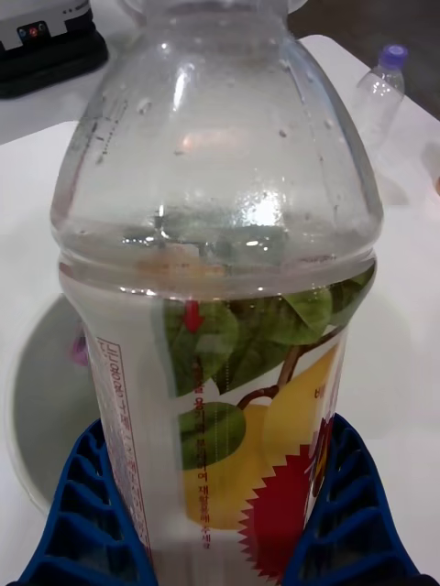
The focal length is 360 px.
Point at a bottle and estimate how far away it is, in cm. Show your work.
Position in the image: (378, 98)
Edge pixels: (355, 88), (398, 107)
Apparent size = √((398 - 355)² + (107 - 88)²) = 47 px
Physical size ≈ 6.6 cm
Depth = focal length · physical size / apparent size = 360 · 6.6 / 47 = 50.6 cm
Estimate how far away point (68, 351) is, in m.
0.288
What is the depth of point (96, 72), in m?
2.025
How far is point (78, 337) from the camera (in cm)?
29.6
